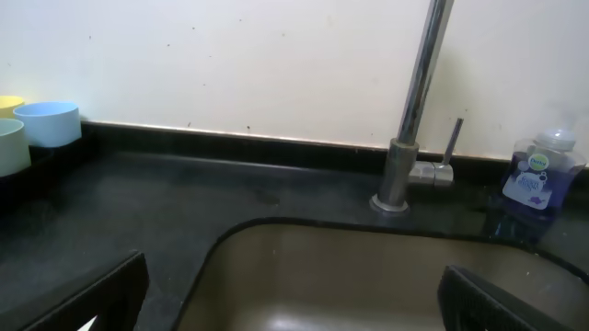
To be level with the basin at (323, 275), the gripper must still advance 22.4 cm.
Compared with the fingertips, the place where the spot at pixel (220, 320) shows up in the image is lower.
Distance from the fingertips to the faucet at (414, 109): 32.4 cm.
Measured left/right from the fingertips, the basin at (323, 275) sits 3.7 cm to the right.
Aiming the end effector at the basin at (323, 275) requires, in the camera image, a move down.
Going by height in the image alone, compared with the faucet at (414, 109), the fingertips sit lower.
